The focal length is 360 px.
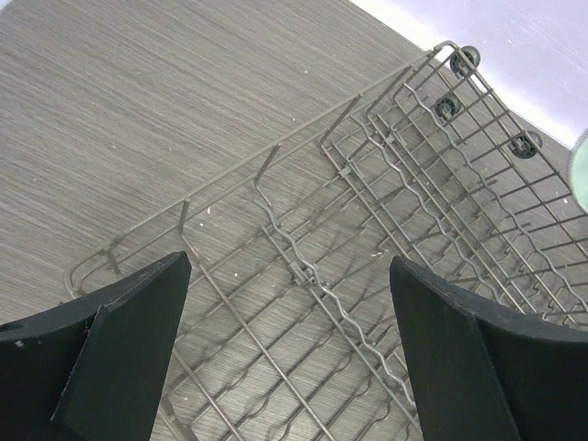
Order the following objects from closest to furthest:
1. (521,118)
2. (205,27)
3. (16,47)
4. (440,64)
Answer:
1. (16,47)
2. (205,27)
3. (440,64)
4. (521,118)

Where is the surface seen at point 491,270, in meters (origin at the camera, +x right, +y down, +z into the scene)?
(0.237, 0.058, 0.429)

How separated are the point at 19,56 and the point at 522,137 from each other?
0.516 m

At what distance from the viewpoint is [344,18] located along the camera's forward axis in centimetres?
47.9

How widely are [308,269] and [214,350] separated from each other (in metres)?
0.112

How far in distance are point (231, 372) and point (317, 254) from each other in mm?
135

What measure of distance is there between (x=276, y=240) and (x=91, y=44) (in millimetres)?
260

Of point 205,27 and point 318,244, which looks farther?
point 205,27

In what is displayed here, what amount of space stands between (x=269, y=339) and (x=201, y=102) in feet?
0.793

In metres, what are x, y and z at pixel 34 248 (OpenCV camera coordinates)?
(-0.201, 0.020, 0.276)

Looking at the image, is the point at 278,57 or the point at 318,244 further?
the point at 278,57

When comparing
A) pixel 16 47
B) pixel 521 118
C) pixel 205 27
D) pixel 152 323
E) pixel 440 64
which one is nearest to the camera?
pixel 152 323

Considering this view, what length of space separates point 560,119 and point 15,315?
0.746 meters

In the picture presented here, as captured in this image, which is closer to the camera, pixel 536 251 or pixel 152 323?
pixel 152 323

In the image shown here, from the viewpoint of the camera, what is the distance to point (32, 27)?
32.8 centimetres

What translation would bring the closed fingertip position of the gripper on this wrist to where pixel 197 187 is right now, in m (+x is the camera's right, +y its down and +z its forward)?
(-0.074, -0.044, 0.136)

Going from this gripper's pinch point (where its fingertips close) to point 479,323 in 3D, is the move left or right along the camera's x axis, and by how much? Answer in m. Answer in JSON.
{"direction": "right", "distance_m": 0.044}

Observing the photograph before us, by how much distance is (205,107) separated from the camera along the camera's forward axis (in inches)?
14.37

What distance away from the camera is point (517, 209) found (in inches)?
19.04

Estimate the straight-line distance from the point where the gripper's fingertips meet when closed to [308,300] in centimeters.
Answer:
20.0

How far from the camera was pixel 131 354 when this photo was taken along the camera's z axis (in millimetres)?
98

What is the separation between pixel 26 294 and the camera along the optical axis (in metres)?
0.265

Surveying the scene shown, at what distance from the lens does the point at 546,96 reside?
54.9 centimetres

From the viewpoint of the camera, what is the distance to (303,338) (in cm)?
32.8

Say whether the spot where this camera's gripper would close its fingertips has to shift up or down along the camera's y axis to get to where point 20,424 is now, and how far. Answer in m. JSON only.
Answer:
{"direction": "down", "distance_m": 0.019}

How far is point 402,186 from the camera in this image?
0.415m

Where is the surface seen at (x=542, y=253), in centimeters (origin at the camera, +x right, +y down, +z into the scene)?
(32.3, 4.0, 46.3)
